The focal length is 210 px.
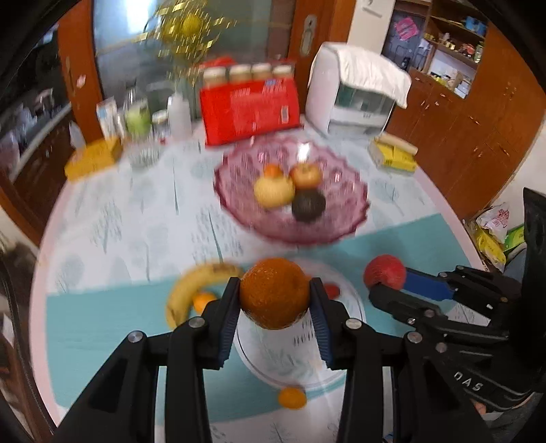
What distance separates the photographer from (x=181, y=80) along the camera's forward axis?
0.483 m

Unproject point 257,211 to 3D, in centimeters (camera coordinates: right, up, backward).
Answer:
(-2.5, 3.5, -37.3)

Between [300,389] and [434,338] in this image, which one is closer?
[434,338]

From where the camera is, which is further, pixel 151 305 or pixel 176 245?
pixel 176 245

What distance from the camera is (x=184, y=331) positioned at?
71 mm

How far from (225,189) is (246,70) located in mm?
343

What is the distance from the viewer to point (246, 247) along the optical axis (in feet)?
1.128

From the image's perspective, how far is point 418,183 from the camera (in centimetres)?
52.4

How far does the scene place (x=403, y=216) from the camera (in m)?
0.430

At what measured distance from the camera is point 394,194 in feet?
1.546

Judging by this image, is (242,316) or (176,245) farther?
(176,245)

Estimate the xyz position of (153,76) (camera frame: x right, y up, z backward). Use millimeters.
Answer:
(-358, 468, -432)

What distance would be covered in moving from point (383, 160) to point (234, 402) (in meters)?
0.621

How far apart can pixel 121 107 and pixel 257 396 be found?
31.53 inches

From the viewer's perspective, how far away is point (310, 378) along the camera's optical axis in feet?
0.768

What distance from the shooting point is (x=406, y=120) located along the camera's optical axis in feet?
5.292

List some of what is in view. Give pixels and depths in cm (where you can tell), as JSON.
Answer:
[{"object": "orange", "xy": [274, 292], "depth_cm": 10.0}, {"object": "counter", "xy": [102, 324], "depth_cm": 23.0}, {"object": "pink bowl", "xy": [355, 191], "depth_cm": 37.1}, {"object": "clear plate", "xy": [355, 303]}]

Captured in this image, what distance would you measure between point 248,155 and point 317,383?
41.9cm
